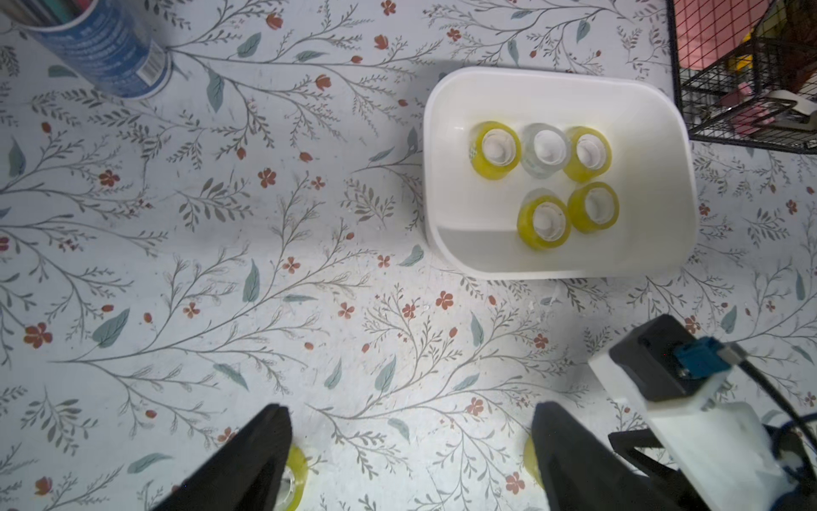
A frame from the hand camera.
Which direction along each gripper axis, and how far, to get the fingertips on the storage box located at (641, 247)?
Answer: right by 0.232 m, down by 0.034 m, forward by 0.195 m
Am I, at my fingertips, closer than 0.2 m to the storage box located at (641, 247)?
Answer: nope
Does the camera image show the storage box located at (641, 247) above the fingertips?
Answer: yep
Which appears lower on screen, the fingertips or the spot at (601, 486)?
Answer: the spot at (601, 486)
